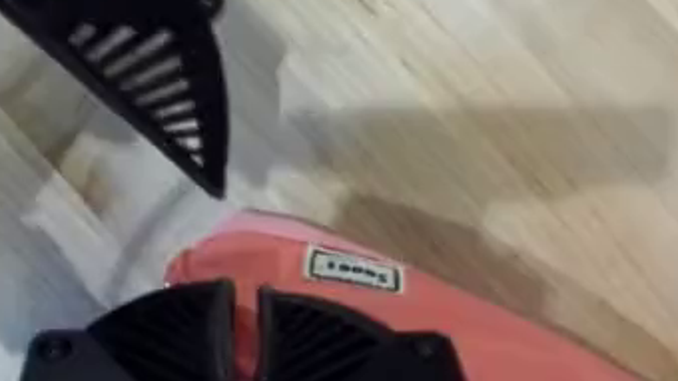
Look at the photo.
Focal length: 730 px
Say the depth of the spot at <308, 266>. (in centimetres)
Roughly 24 centimetres from the viewpoint.
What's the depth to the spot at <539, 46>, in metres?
It's about 0.31 metres away.
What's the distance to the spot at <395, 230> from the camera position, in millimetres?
Looks like 315 millimetres.
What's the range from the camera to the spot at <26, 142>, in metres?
About 0.31 metres from the camera.
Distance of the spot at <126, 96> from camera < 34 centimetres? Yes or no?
yes
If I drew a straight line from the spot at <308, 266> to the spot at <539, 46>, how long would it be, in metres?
That's roughly 0.14 metres.
